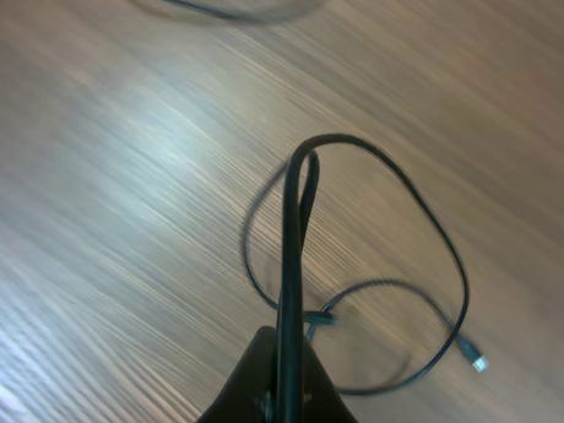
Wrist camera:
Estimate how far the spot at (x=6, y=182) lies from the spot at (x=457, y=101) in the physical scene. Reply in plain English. Around 0.355 metres.
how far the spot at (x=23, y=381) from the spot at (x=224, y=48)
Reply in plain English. 0.288 metres or so.
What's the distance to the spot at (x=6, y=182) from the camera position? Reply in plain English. About 0.295 metres.
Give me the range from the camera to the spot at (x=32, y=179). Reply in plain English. Its depth is about 0.296 metres.
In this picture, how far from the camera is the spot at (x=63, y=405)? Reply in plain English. I'd estimate 0.280 metres.
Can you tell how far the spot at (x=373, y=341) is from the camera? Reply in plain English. Close to 0.295 metres.
